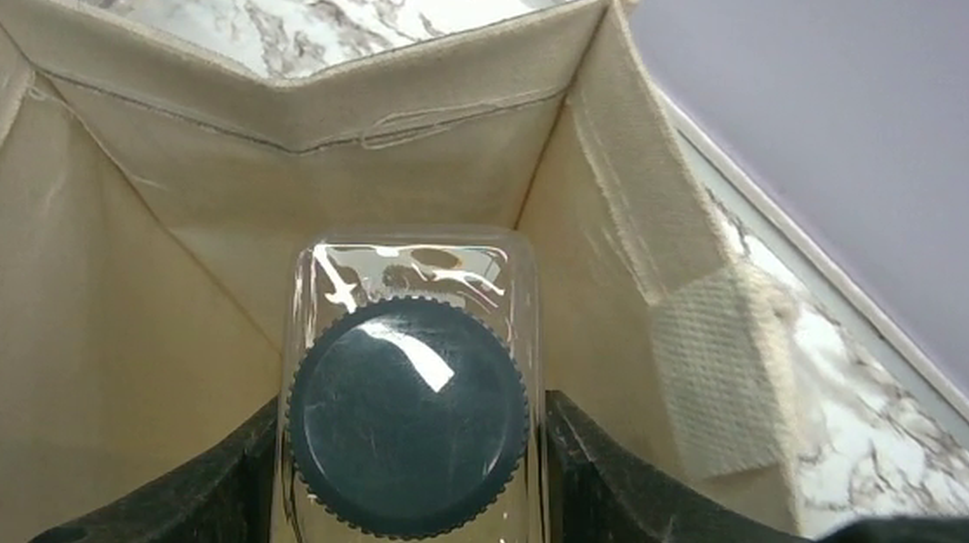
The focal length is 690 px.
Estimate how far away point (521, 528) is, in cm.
10.9
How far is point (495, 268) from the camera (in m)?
0.117
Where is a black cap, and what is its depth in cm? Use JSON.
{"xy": [408, 418], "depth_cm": 9.5}
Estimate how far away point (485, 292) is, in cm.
11.5
